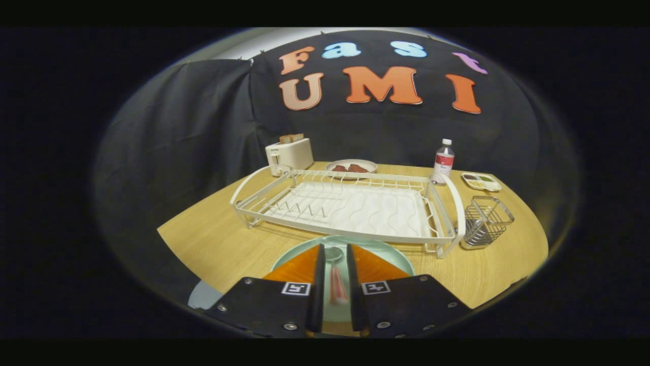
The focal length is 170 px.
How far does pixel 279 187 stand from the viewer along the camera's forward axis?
1.753ft

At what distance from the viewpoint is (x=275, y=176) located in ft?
2.194

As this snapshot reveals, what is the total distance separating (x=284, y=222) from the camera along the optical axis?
0.985 ft

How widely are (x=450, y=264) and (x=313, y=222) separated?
295 mm

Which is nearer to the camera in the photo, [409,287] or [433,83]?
[409,287]

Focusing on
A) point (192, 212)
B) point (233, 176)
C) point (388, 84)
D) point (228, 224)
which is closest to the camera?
point (228, 224)

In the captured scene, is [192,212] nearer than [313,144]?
Yes

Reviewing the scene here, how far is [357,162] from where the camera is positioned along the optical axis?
0.718m

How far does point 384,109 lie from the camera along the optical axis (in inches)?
24.98

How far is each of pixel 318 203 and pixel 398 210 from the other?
0.203 metres

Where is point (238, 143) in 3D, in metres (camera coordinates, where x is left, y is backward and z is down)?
(0.598, -0.947, -0.349)

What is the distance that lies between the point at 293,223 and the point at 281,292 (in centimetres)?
23.2

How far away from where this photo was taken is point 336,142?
0.808 m

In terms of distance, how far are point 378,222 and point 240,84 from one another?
1.177 m

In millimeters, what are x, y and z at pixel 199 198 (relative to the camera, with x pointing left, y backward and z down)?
(852, -852, 67)

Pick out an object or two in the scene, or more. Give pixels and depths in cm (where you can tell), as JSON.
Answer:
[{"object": "small divided tray", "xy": [481, 181]}, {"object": "white toaster", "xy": [289, 155], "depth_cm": 60.1}, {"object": "wire basket", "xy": [485, 220]}, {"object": "white dish rack", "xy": [355, 234], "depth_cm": 24.5}, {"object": "pale green plate", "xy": [397, 255], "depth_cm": 21.7}, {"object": "spoon", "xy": [337, 285]}]

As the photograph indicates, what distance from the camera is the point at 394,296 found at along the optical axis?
5.9 cm

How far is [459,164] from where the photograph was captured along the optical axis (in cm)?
59.4
